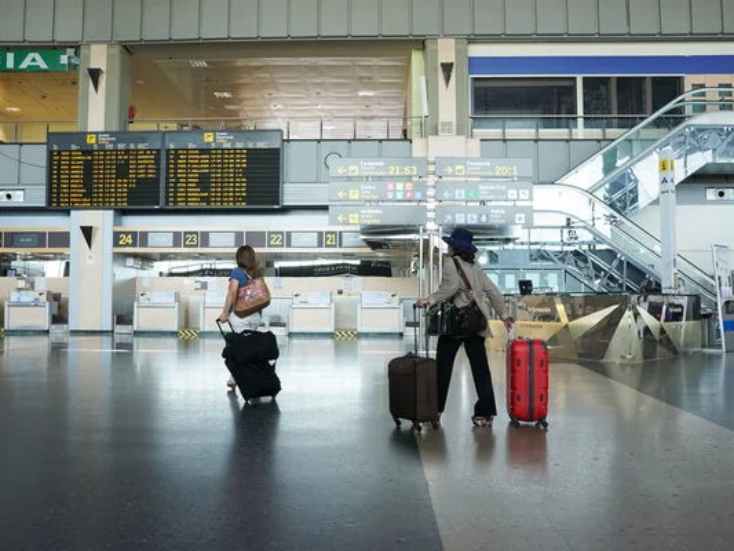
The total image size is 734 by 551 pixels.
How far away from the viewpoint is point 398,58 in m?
20.4

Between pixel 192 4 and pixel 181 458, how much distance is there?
16.9 metres

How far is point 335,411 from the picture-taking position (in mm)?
6191

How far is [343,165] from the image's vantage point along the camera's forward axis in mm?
14444

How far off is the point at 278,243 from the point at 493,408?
13.7 m

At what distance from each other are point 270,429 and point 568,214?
12816 mm

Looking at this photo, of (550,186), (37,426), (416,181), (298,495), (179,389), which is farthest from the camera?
(550,186)

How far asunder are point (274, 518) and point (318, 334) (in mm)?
15653

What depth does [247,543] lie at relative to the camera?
284 cm

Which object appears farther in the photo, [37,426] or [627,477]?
[37,426]

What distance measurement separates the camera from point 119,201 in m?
18.1

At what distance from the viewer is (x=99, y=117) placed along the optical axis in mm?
18777

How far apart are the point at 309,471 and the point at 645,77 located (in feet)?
58.6

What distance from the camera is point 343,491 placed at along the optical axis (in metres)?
3.63

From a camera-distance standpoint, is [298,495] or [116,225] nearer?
[298,495]

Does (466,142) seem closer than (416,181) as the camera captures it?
No

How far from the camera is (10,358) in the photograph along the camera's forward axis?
37.0 ft

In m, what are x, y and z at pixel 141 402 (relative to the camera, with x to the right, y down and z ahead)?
(-2.08, 1.17, 6.62)

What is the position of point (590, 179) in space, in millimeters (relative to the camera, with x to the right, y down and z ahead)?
(5405, -2319, 17422)

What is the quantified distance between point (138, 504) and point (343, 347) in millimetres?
11114

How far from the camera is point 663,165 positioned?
1317cm

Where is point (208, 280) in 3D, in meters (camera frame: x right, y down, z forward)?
(-4.46, 0.14, 20.21)

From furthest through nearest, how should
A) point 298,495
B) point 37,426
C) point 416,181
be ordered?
point 416,181 > point 37,426 > point 298,495
